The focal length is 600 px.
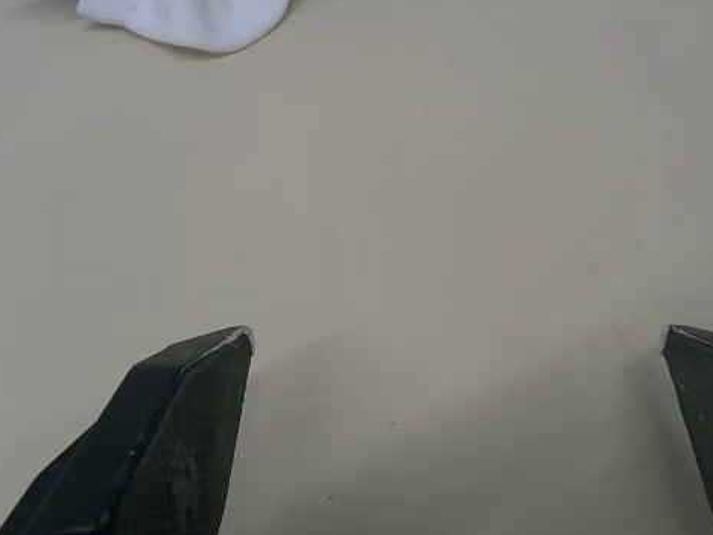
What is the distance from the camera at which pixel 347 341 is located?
13.8 cm

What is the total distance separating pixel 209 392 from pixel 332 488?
4.5 cm

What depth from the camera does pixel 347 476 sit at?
11.6 cm

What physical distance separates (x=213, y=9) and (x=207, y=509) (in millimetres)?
209

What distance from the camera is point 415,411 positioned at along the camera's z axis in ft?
0.408

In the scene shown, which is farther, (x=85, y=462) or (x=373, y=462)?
(x=373, y=462)

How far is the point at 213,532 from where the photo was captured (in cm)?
8.1

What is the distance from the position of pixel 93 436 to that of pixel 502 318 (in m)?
0.094

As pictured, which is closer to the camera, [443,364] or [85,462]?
[85,462]

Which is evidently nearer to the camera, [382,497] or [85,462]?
[85,462]

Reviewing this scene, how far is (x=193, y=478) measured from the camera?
0.240 ft

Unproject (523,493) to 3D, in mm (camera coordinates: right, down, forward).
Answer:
(32, 43, 109)

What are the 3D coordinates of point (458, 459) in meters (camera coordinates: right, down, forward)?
(0.020, 0.038, 0.116)

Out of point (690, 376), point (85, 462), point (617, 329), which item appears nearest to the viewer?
point (85, 462)

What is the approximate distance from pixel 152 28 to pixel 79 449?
0.701ft

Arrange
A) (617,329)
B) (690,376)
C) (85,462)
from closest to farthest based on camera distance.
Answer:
(85,462), (690,376), (617,329)

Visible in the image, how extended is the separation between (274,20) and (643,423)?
203mm

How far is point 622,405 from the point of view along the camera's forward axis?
11.6cm

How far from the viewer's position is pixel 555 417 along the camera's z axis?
118 mm

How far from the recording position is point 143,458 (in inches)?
2.42

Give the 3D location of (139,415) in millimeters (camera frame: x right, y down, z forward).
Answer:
(-24, 16, 67)

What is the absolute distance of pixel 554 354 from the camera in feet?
0.417

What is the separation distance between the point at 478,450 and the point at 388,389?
23 mm
